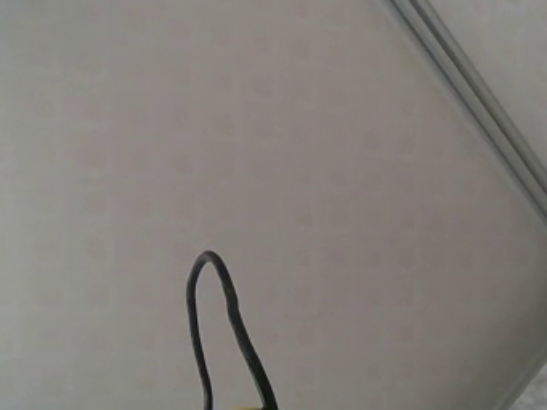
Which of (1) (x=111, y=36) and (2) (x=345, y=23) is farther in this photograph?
(2) (x=345, y=23)

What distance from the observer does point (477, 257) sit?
0.880m

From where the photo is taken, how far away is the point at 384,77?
803mm

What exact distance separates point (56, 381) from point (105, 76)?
1.094ft

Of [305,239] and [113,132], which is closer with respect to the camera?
[113,132]

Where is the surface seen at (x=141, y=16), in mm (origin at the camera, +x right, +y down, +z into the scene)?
(-143, -204, 683)

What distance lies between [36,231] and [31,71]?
0.542ft

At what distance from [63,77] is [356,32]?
0.356 m

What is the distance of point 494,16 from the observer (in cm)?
70.7

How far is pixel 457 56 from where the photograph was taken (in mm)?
811

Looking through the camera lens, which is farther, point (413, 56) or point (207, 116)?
point (413, 56)

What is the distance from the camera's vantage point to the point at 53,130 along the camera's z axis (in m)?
0.655

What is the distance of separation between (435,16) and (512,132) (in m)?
0.192

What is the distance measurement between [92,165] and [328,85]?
0.978 ft

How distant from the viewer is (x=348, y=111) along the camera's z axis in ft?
2.587

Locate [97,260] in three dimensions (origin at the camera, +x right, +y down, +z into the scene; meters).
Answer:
(-0.191, 0.060, 0.683)

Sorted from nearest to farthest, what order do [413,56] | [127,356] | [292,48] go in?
[127,356]
[292,48]
[413,56]

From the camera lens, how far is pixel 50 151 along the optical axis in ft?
2.153

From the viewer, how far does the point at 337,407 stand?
81.2 centimetres

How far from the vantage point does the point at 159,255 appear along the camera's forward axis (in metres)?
0.709

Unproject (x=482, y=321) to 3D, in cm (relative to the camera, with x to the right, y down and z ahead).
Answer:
(29.2, 16.3, 88.9)

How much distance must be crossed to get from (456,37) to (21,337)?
61.9cm

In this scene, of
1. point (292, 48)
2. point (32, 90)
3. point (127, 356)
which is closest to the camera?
point (32, 90)
